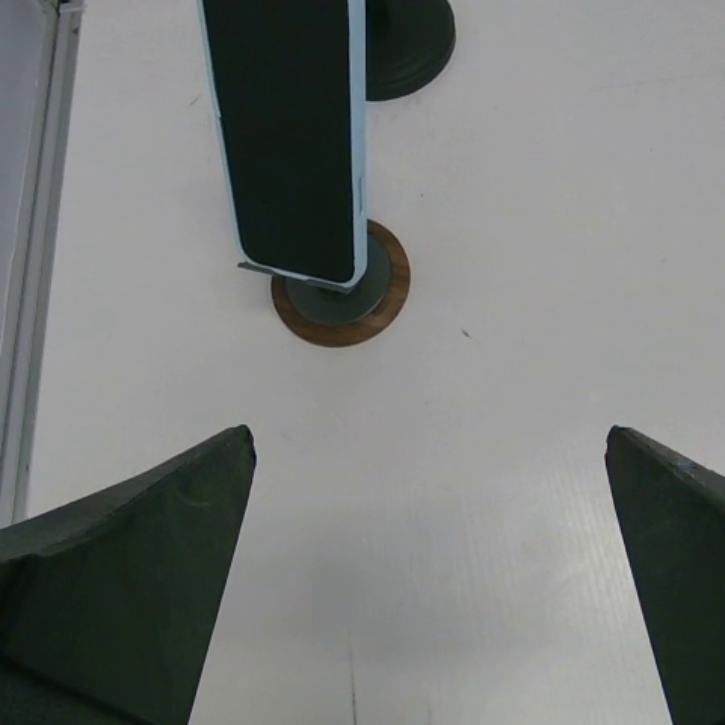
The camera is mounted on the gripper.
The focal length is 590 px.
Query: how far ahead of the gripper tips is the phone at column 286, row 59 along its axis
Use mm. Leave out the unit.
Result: 182
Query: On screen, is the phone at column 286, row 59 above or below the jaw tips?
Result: above
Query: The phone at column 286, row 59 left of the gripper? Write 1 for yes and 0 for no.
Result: 1
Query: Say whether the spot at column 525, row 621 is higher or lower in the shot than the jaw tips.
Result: lower
